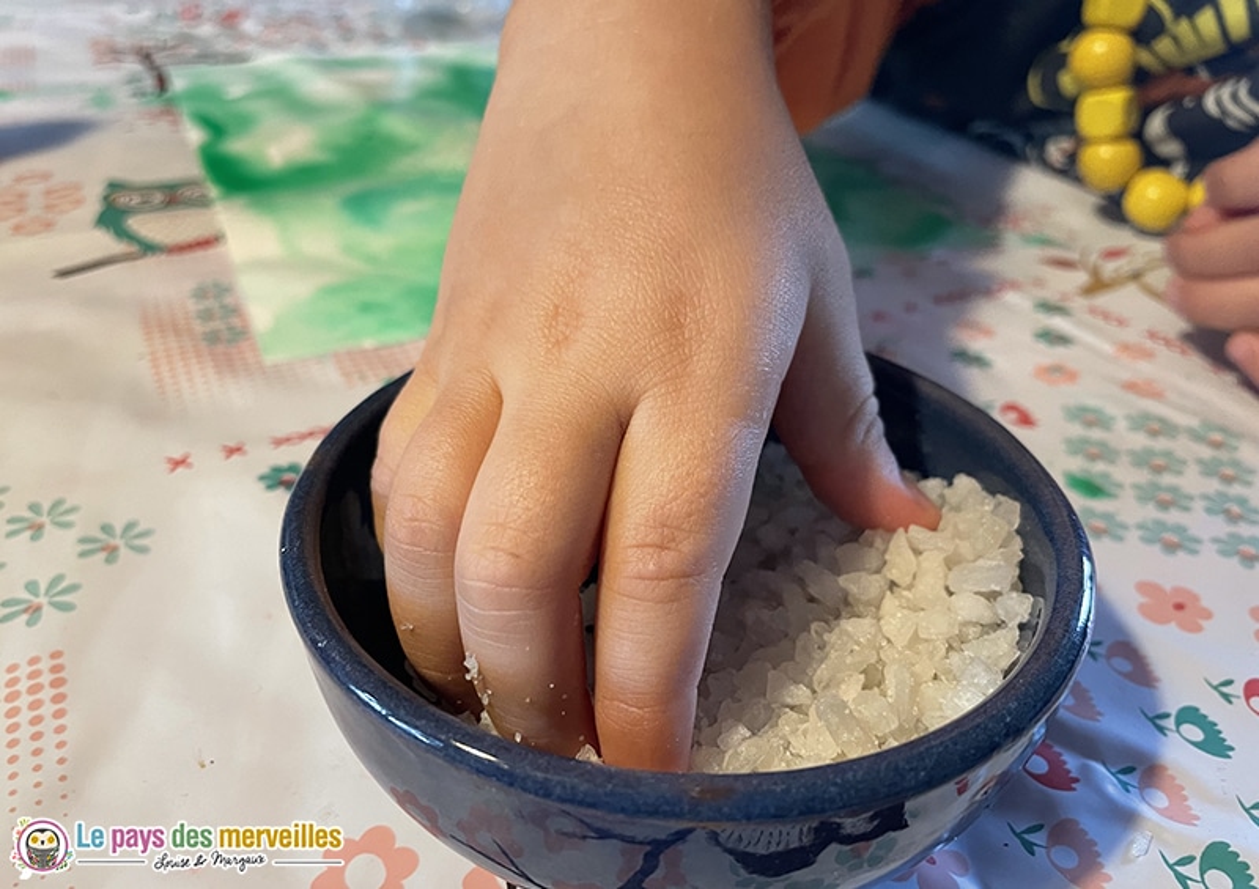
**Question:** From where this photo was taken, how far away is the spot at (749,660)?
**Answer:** Around 27.8 cm.

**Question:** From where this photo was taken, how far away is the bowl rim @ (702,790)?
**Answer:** Around 22.0 cm.

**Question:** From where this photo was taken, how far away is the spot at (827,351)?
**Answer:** Around 28.5 cm.

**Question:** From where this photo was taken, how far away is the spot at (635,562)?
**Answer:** Around 24.4 cm.

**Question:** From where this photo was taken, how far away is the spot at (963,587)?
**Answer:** Around 28.0 cm.

